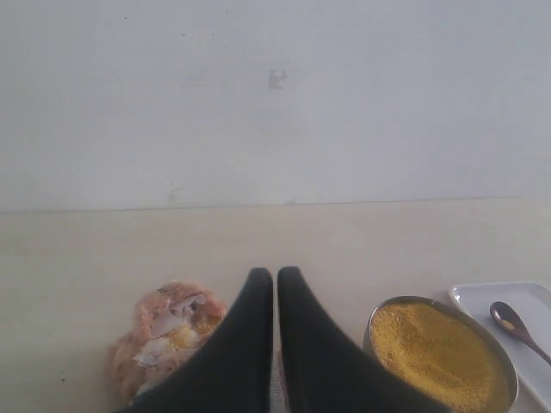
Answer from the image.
If I'm looking through this camera, how far away is the surface at column 442, row 77? Roughly is fine.
Answer: About 757 millimetres.
If I'm looking through this camera, how far away is the surface at column 541, row 182? Roughly is fine.
Answer: About 1032 millimetres.
If I'm looking through this camera, how far away is the surface at column 516, row 143? Roughly is fine.
Answer: About 921 millimetres.
If I'm looking through this camera, how far away is the surface at column 163, row 289? Roughly is fine.
Answer: About 400 millimetres.
